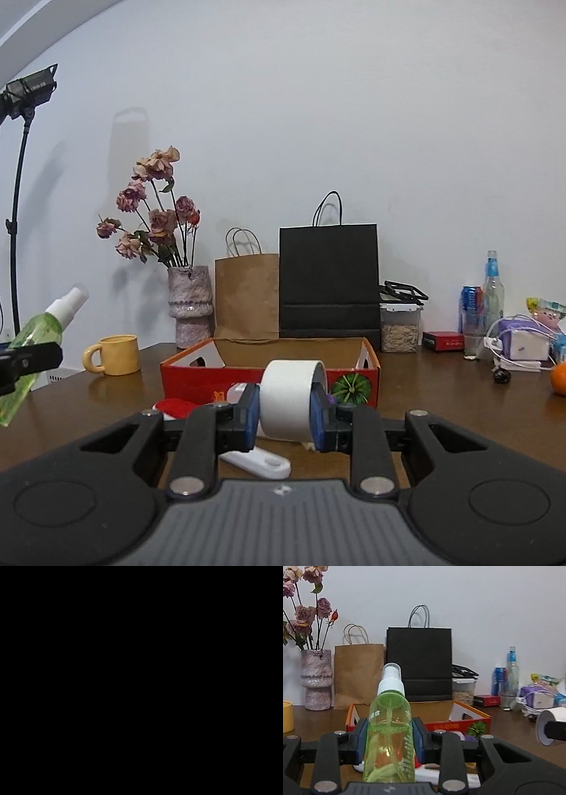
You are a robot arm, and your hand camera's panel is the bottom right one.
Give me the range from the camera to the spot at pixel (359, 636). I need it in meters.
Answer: 0.874 m
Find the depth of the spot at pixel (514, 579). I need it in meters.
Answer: 0.994 m
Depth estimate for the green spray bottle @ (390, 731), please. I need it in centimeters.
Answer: 12.7 cm
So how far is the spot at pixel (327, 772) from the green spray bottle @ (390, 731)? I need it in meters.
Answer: 0.063 m
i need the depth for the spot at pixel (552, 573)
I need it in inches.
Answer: 41.1 in
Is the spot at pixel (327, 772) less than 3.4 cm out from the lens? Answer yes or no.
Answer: no
